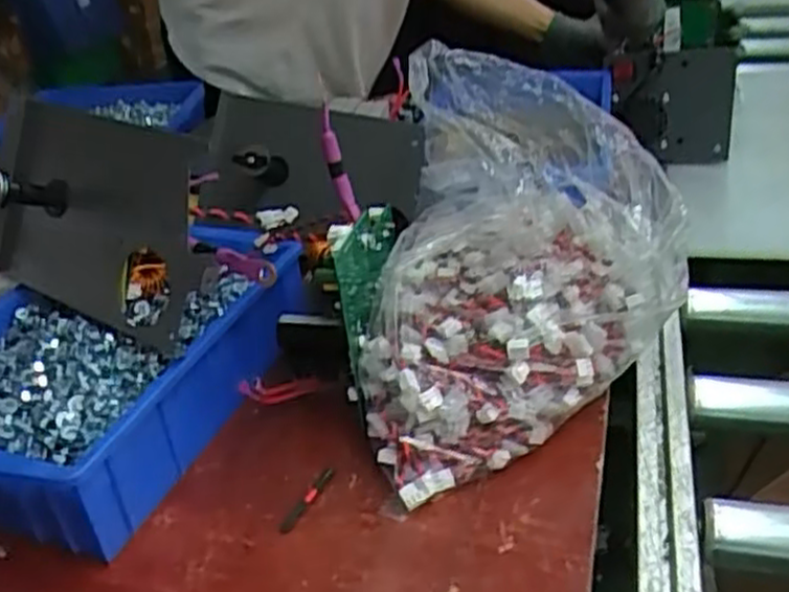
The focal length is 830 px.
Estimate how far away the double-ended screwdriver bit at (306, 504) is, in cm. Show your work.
Opposite edges: (332, 468), (280, 532)
Physical span: about 5.5 cm
Apparent span = sqrt((332 - 280)^2 + (532 - 468)^2) = 82 px
Distance from the camera = focal length * physical span / apparent span = 830 * 5.5 / 82 = 55.7 cm
